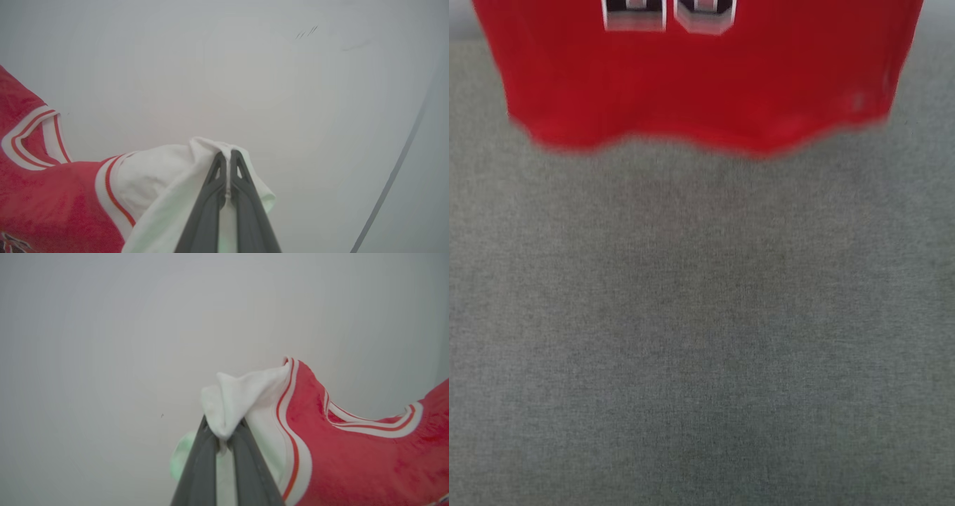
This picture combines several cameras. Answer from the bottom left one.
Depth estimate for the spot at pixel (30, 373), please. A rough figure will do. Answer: ~276 mm.
